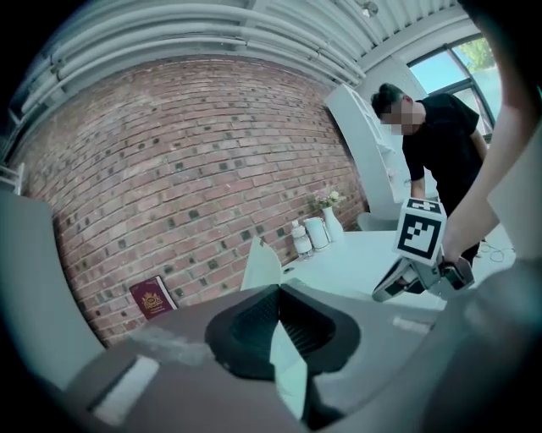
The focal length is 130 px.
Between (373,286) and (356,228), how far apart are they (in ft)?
2.607

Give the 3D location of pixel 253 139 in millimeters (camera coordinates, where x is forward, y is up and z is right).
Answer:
(636, 448, -114)

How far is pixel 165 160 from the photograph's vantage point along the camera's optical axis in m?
0.439

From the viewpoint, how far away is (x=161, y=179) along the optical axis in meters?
0.432

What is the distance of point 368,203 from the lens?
1.007 meters

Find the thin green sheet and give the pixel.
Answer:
(286, 359)

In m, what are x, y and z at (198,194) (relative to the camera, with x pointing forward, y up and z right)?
(0.505, 0.111, -0.330)

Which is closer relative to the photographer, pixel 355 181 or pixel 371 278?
pixel 371 278

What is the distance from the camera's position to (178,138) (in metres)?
0.463

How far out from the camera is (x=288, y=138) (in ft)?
2.432

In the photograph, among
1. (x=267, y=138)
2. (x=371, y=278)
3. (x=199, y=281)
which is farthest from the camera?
(x=267, y=138)

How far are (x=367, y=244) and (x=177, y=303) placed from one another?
89.4 cm

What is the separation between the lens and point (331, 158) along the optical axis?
914 millimetres

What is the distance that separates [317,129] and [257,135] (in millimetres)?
559

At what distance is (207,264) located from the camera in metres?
0.500

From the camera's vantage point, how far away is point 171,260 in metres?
0.433

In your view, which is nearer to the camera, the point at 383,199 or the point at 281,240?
the point at 281,240

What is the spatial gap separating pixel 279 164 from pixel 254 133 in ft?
0.763
